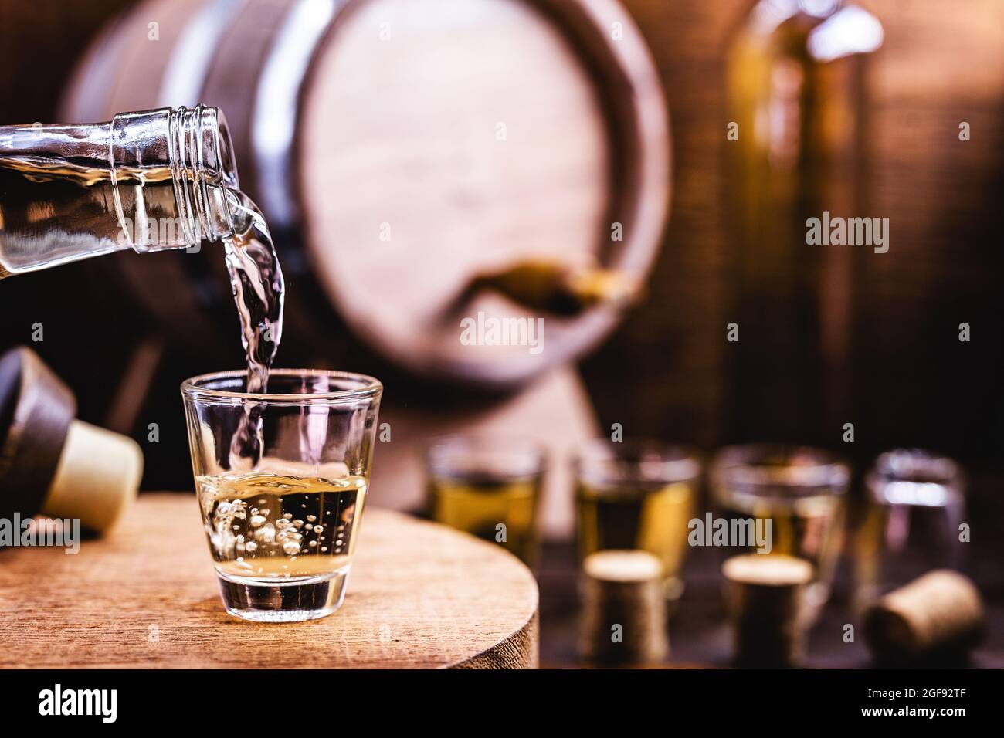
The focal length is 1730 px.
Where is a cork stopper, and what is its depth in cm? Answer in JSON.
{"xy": [926, 617], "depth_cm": 53.5}
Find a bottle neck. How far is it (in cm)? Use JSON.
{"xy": [176, 169], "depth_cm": 41.0}
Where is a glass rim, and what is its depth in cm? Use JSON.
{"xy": [281, 399], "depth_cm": 39.4}
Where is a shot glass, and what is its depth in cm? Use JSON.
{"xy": [282, 484], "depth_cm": 39.6}
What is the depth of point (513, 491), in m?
0.584
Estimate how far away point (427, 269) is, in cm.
59.6
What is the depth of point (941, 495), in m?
0.617
